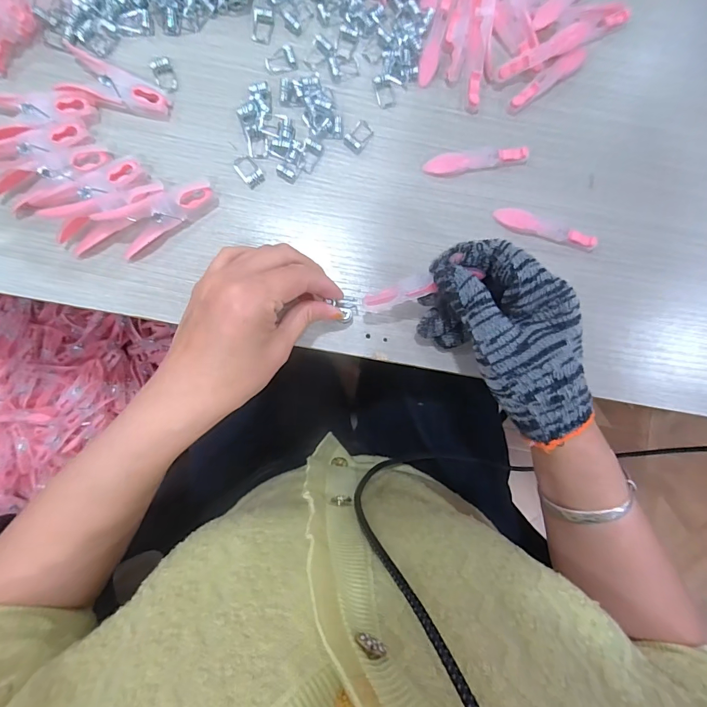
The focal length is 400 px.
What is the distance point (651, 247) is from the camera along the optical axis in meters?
0.30

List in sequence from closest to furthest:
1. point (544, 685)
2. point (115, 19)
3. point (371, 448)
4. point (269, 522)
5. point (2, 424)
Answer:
point (544, 685) < point (269, 522) < point (115, 19) < point (371, 448) < point (2, 424)

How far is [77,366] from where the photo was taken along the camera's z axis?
659mm

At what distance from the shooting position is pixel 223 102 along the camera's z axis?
0.30 metres

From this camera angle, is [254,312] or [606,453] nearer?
[254,312]

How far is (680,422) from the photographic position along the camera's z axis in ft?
3.41

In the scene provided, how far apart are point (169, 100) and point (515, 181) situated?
26.7cm

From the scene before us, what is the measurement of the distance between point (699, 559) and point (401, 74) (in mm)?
1328

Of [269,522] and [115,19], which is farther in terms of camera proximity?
[115,19]

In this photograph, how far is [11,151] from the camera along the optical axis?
0.917 feet

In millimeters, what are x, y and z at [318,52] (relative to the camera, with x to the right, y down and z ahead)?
(-26, -227, 301)

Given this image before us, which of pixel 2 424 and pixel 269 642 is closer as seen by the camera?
pixel 269 642

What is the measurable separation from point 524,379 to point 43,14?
42.1 cm

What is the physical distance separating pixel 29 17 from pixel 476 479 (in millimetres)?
533

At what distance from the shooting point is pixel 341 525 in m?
0.25

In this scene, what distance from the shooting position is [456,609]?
193 mm

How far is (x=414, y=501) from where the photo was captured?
287 millimetres

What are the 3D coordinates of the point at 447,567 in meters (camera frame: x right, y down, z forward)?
(0.051, 0.116, 0.215)

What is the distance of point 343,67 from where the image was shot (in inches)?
11.89

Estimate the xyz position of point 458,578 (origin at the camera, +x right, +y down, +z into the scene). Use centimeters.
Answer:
(5.5, 11.9, 21.0)

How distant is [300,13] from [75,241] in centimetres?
24.0

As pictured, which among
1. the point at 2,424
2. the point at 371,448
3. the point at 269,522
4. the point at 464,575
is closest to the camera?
the point at 464,575

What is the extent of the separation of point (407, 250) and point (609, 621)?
0.848 feet
